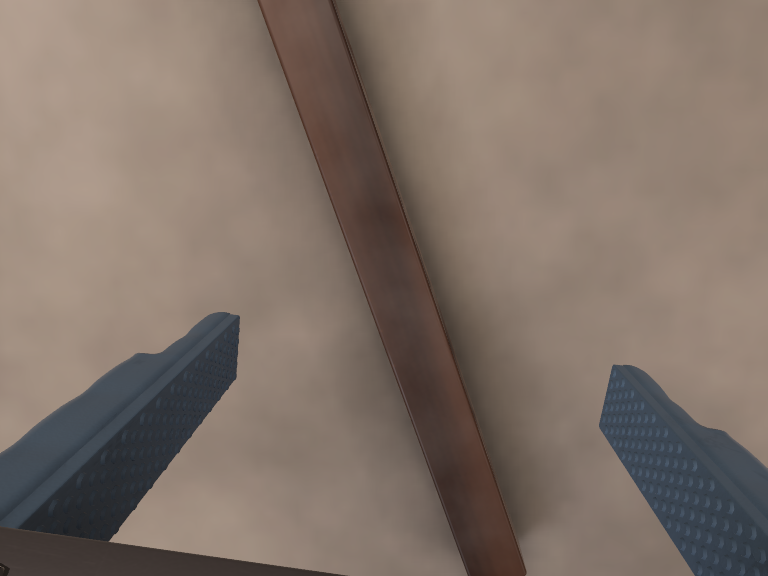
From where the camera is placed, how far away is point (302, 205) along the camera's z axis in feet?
0.97

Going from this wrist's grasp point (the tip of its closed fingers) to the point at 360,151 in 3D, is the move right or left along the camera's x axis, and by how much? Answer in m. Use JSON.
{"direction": "left", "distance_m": 0.023}

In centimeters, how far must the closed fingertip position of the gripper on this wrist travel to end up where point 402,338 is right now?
7.2

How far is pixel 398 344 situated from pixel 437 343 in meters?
0.02

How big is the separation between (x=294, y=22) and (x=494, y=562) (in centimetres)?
27.6

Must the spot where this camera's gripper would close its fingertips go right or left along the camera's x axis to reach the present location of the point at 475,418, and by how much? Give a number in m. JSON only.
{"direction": "right", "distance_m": 0.033}

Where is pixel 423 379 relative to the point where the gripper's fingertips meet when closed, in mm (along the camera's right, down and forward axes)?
(6, 15, 76)

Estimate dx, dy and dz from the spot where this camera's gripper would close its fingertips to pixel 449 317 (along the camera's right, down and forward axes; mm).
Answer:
(21, -14, 99)

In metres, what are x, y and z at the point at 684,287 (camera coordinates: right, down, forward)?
(0.151, 0.000, 0.296)

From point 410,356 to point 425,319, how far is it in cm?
2.0

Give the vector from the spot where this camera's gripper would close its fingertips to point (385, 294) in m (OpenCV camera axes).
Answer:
(-0.012, -0.026, 0.067)

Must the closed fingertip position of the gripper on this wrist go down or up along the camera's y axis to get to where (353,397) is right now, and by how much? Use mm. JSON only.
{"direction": "down", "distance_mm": 30}

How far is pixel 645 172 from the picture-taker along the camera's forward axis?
28.4 centimetres

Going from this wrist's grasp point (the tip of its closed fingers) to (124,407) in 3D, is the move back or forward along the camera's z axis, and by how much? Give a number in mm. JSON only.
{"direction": "back", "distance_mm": 76}

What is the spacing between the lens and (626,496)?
32.5cm

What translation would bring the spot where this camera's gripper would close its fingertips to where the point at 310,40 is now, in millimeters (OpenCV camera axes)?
(-44, -134, 43)

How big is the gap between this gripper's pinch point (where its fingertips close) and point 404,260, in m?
0.08

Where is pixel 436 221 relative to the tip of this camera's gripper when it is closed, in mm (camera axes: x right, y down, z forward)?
(14, -62, 88)

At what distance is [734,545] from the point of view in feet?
0.40

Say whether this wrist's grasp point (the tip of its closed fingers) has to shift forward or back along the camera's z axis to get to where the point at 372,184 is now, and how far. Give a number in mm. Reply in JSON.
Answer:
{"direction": "forward", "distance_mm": 56}
